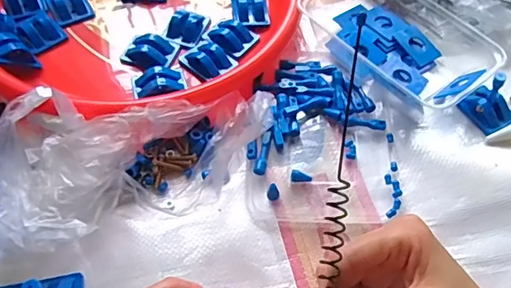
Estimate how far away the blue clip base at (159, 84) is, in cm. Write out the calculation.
Opposite edges: (132, 88), (184, 75)
Real size ≈ 4.4 cm
Size in pixels = √((184 − 132)² + (88 − 75)²) = 54 px
Focal length ≈ 510 px
Distance from the camera = focal length × real size / size in pixels = 510 × 4.4 / 54 = 41.6 cm
